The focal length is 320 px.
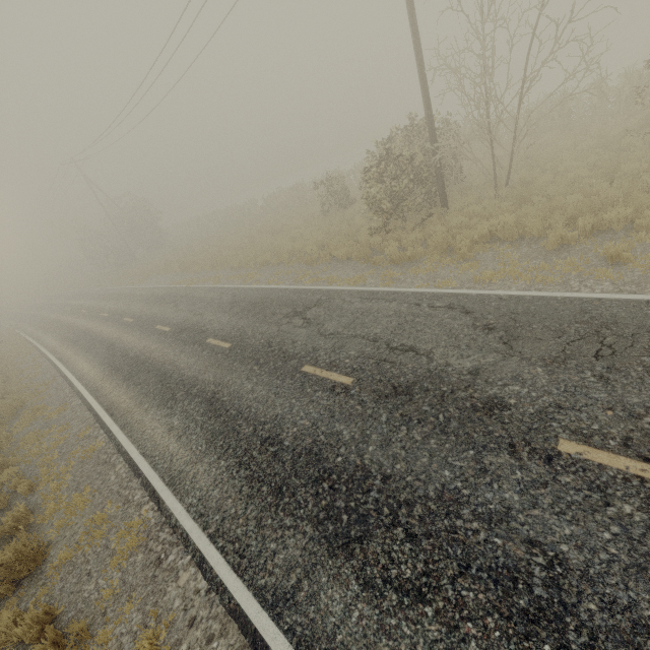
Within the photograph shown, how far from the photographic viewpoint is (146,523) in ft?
19.6

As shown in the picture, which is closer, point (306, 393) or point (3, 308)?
point (306, 393)

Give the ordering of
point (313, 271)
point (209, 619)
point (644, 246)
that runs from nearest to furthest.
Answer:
point (209, 619) → point (644, 246) → point (313, 271)

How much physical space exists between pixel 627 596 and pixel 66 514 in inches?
368

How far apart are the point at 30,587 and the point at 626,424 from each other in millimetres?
9792

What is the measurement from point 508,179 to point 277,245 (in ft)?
40.4

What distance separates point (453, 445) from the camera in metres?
4.66

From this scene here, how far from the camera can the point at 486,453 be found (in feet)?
14.4

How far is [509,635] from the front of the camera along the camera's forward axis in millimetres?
2994

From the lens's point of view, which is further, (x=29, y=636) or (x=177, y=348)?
(x=177, y=348)

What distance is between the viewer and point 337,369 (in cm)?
711

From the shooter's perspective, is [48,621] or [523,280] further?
[523,280]

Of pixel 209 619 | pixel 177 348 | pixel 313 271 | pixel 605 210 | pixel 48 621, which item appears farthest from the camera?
pixel 313 271

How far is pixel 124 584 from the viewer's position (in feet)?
16.9

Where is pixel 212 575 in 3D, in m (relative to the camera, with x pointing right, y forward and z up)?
(-1.60, 4.62, -3.56)

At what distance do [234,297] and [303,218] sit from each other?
10452 mm

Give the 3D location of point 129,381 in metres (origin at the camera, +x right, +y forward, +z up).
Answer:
(-6.60, 10.97, -1.90)

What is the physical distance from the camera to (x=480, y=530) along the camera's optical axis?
12.2ft

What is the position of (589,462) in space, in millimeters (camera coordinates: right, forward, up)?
(3123, 3836, -1624)

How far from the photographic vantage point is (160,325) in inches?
571

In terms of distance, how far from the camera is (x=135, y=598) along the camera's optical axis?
489 cm
